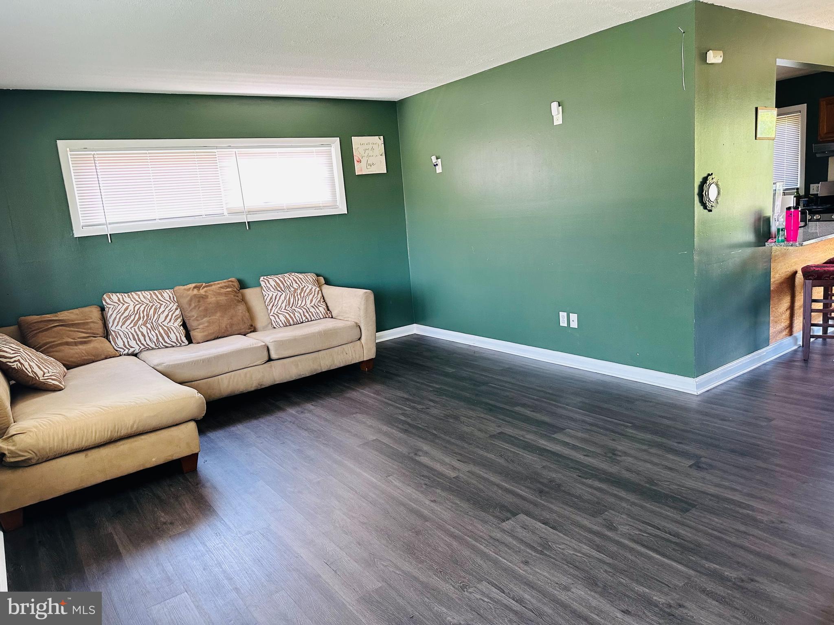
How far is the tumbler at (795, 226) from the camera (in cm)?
415.0
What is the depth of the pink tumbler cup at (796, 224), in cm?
415.0
